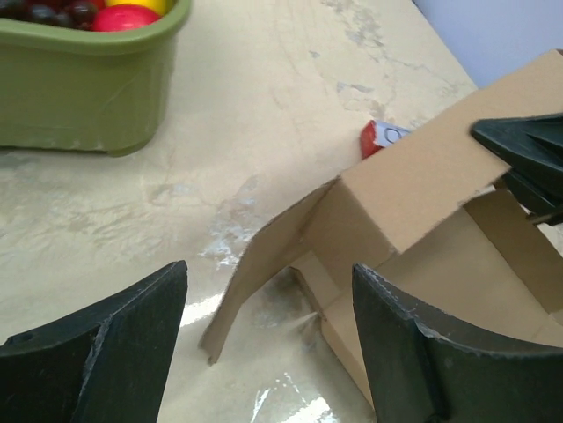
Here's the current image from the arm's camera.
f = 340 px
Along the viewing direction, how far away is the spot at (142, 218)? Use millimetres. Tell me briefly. Depth: 345 millimetres.
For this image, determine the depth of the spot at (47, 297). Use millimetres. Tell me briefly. The camera is 290 millimetres from the spot at (47, 297).
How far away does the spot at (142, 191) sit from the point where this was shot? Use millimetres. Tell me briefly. 357 millimetres.
